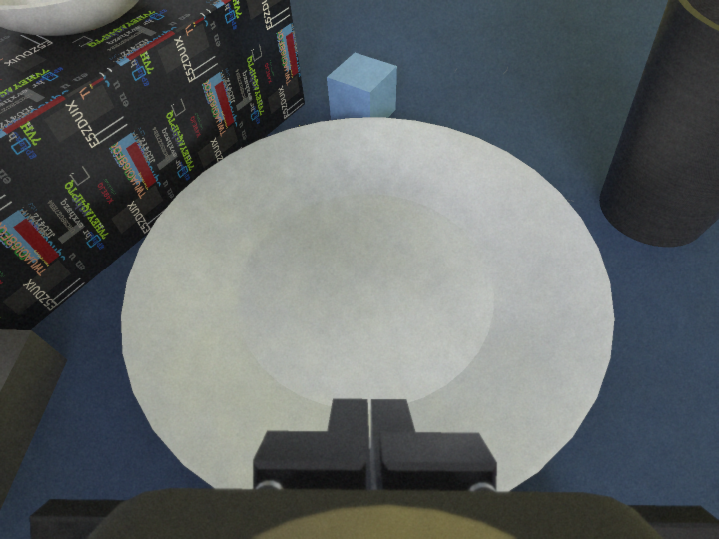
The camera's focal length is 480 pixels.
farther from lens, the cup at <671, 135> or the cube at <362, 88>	the cube
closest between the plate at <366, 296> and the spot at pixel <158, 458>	the spot at pixel <158, 458>
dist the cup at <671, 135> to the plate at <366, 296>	5.7 in
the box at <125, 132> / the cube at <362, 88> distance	5.2 in
